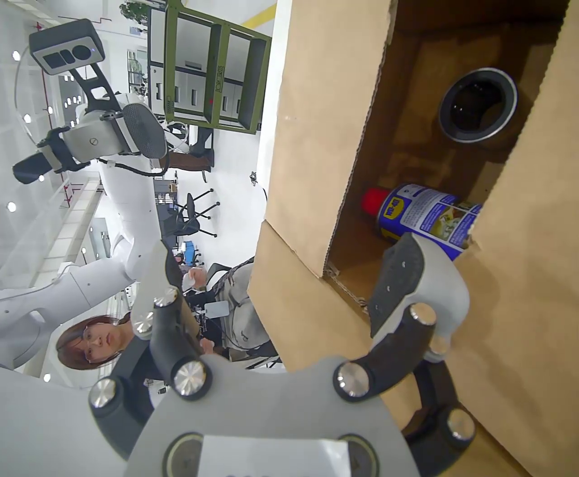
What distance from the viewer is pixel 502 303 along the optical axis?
0.268ft

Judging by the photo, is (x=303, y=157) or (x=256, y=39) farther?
(x=256, y=39)

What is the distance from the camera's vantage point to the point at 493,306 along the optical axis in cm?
8.4

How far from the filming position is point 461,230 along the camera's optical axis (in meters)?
0.161

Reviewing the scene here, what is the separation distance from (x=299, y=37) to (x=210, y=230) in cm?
389.3

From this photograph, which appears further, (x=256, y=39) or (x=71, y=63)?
(x=256, y=39)

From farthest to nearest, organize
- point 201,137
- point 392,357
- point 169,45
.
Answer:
point 201,137 → point 169,45 → point 392,357

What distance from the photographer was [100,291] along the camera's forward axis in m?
0.462

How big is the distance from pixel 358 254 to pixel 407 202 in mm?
70

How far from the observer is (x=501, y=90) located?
0.130 m

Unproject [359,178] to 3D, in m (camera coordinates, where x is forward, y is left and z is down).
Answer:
(0.285, -0.104, -0.072)

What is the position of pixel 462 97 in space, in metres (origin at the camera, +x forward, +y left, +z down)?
(0.154, -0.143, -0.106)

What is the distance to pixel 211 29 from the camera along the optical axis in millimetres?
1301

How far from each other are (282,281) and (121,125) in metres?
0.245

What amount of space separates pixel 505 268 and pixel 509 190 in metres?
0.032

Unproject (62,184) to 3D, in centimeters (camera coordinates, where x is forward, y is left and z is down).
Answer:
(489.3, 526.8, -117.8)

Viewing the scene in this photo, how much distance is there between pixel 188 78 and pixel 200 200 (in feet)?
9.008

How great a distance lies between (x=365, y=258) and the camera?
0.200 meters

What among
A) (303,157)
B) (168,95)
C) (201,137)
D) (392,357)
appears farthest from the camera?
(201,137)

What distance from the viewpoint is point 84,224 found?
16.037ft

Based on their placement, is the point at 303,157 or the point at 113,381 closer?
the point at 113,381

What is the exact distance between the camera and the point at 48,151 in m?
0.216

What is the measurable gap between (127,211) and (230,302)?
29.94 inches
